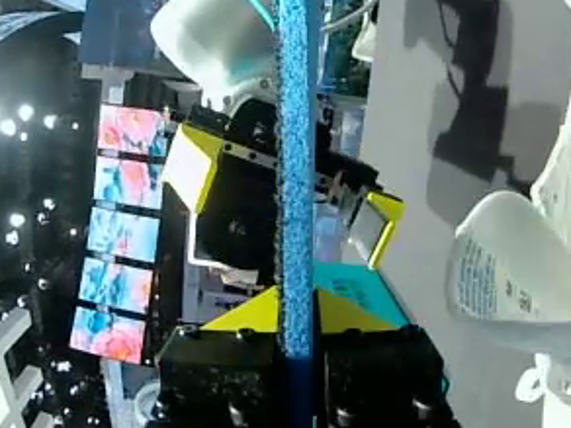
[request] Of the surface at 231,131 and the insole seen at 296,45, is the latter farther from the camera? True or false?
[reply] False.
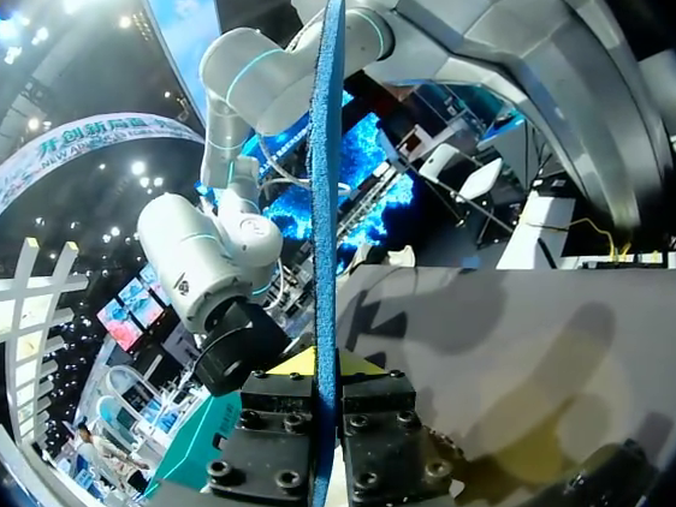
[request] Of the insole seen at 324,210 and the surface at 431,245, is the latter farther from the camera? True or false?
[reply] True.
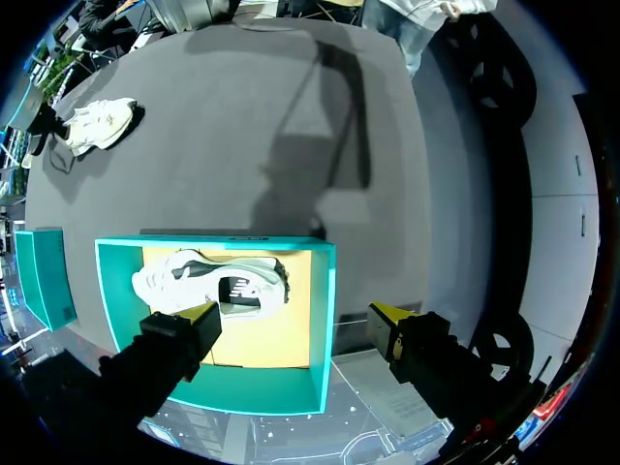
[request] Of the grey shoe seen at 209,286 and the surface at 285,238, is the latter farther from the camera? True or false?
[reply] True.
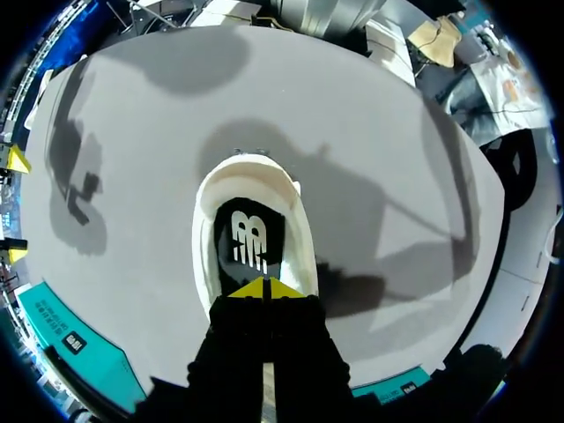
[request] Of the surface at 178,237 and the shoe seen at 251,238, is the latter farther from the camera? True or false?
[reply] False.
